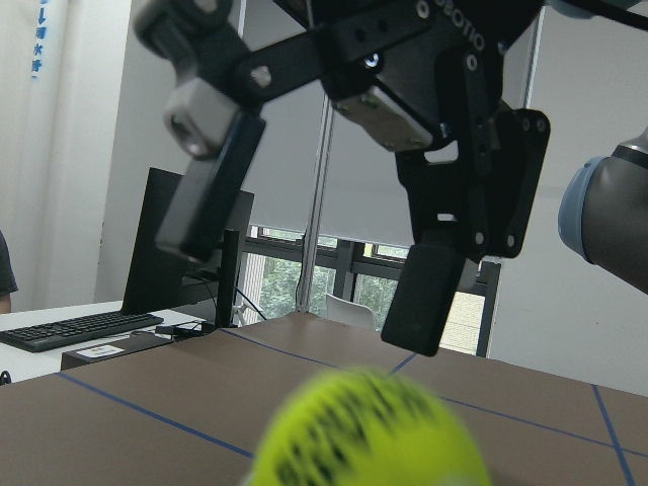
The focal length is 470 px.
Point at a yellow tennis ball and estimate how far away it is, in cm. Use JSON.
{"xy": [360, 427], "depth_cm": 11.4}
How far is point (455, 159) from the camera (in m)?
0.17
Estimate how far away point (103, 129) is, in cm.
228.0
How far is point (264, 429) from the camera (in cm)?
63.4
